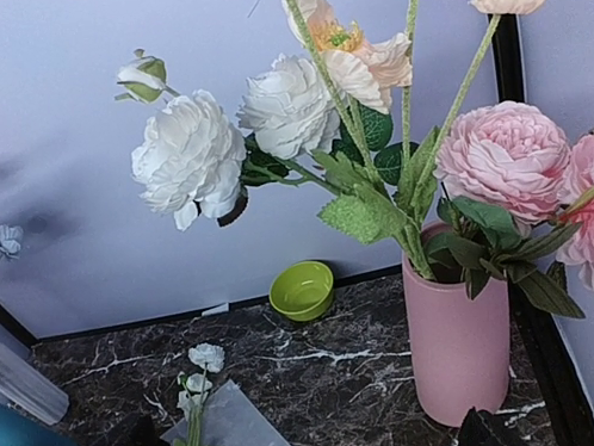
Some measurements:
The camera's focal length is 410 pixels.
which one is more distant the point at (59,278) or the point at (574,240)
the point at (59,278)
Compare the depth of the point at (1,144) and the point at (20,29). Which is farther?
the point at (1,144)
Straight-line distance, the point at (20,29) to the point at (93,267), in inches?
~18.5 inches
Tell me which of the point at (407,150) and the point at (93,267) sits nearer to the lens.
the point at (407,150)
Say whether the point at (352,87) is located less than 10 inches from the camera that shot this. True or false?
true
